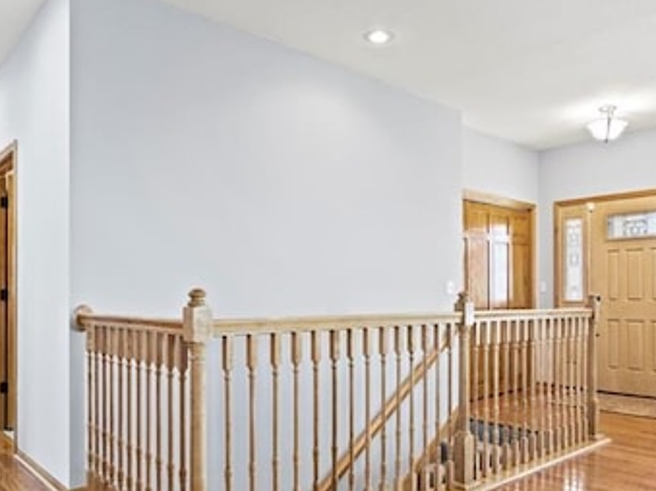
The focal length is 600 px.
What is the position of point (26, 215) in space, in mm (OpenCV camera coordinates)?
(-1774, -161, 3706)

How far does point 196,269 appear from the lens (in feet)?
11.5

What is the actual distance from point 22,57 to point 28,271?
4.42 ft

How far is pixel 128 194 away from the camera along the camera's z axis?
10.8ft

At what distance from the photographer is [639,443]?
3956 millimetres

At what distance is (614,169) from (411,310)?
9.51 ft

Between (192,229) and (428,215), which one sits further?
(428,215)

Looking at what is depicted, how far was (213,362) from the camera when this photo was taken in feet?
11.3

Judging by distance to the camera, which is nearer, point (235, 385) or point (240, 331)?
point (240, 331)

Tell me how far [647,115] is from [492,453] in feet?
12.1

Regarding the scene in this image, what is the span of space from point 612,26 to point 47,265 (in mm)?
3568

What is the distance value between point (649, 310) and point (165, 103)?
15.7 ft

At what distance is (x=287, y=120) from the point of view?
4.12 meters

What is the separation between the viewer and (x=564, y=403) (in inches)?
150

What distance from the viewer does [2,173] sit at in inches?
176

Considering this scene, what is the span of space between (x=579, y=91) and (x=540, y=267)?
89.7 inches

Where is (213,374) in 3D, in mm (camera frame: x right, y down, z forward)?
(-656, 755, 3489)

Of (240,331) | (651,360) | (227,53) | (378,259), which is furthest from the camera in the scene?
(651,360)

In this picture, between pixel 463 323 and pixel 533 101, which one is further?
pixel 533 101

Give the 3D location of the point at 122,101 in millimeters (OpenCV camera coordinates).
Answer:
(-1066, -740, 3318)

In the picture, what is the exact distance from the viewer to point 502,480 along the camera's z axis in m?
3.14

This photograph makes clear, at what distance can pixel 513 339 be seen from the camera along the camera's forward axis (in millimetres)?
3516

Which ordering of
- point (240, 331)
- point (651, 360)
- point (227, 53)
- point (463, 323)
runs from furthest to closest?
point (651, 360)
point (227, 53)
point (463, 323)
point (240, 331)
